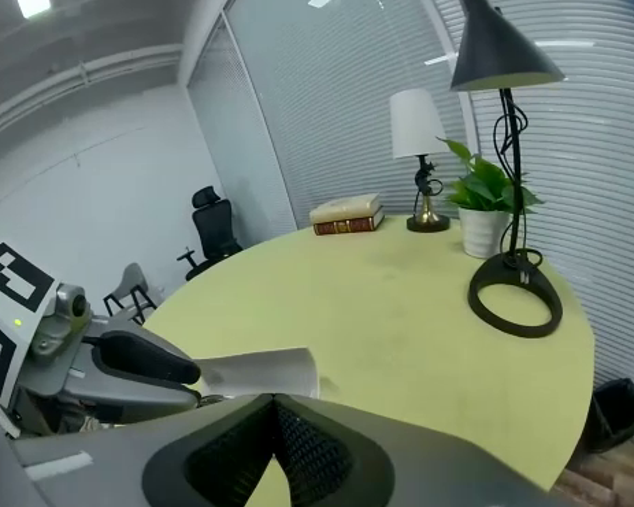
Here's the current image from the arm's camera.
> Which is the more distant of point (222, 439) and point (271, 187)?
point (271, 187)
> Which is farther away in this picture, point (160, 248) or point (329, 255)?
point (160, 248)
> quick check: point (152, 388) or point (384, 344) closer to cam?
point (152, 388)
